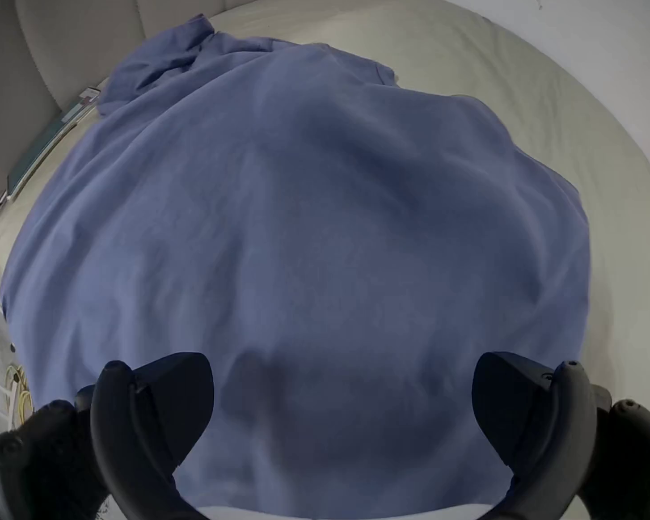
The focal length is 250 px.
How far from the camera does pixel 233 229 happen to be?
14.7 centimetres

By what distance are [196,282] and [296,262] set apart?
0.060m

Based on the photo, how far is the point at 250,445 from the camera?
11.0 centimetres

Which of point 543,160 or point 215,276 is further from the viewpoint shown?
point 543,160

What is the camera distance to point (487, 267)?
0.151m

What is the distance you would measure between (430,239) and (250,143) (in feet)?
0.454

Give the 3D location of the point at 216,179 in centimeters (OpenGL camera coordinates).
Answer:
(-7.3, 5.2, -15.5)

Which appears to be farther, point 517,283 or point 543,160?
point 543,160

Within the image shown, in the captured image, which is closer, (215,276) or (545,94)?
(215,276)

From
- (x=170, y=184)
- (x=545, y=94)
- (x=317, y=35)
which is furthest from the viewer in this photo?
(x=545, y=94)

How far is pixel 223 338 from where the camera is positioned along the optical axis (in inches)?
5.09

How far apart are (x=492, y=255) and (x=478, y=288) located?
0.089 feet

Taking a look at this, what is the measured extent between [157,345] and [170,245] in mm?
61

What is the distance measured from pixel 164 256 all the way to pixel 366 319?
4.95 inches

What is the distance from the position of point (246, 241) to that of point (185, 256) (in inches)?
1.55

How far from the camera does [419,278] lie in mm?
146

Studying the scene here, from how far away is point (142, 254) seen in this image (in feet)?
0.441

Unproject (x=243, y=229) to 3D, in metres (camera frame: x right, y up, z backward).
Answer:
(-0.049, 0.018, -0.147)

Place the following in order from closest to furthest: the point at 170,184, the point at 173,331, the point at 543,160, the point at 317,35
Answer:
the point at 173,331
the point at 170,184
the point at 543,160
the point at 317,35

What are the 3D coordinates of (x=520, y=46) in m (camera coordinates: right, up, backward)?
(0.511, 0.559, -0.367)

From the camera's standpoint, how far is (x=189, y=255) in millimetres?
140

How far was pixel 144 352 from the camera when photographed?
0.114 m

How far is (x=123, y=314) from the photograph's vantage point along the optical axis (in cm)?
11.4
